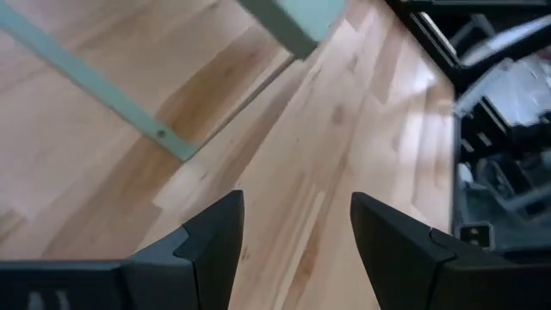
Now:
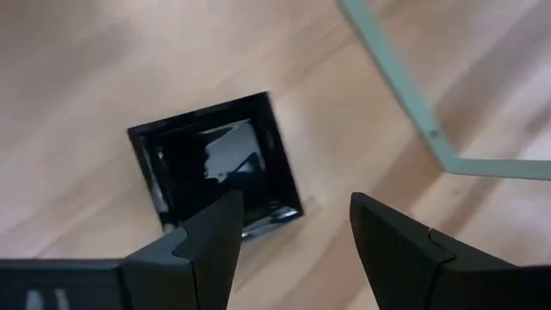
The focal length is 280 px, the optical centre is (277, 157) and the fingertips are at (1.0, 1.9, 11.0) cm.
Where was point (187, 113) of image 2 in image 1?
out of view
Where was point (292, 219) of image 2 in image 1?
out of view
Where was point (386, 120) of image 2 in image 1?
[101, 126]
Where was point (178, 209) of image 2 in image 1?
out of view
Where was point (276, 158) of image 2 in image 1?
out of view
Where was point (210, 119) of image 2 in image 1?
out of view
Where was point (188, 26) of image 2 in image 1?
out of view
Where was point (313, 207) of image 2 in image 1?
[13, 222]
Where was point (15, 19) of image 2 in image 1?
out of view
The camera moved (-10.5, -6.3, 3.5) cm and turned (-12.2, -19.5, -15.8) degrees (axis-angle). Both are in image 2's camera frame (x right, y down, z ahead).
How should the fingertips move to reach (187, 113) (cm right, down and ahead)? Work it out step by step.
In image 1: out of view, so can't triangulate
Depth ≈ 12.1 cm
Right of the camera = (x - centre x) × depth / focal length = (187 - 277) × 12.1 / 280 = -3.9 cm
Down from the camera = (y - centre y) × depth / focal length = (113 - 157) × 12.1 / 280 = -1.9 cm
From the fingertips = (right, down, depth) - fingertips = (-3.9, -1.9, 12.1) - (1.0, 1.9, 11.0) = (-4.9, -3.8, 1.1) cm
If I closed now, would that point be between the fingertips? no
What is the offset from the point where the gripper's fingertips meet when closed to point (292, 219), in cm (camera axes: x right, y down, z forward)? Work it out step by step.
In image 1: out of view, so can't triangulate
Depth ≈ 13.6 cm
Right of the camera = (x - centre x) × depth / focal length = (292 - 277) × 13.6 / 280 = 0.7 cm
Down from the camera = (y - centre y) × depth / focal length = (219 - 157) × 13.6 / 280 = 3.0 cm
From the fingertips = (right, down, depth) - fingertips = (0.7, 3.0, 13.6) - (1.0, 1.9, 11.0) = (-0.3, 1.1, 2.6) cm
If I closed now, would that point be between the fingertips? no
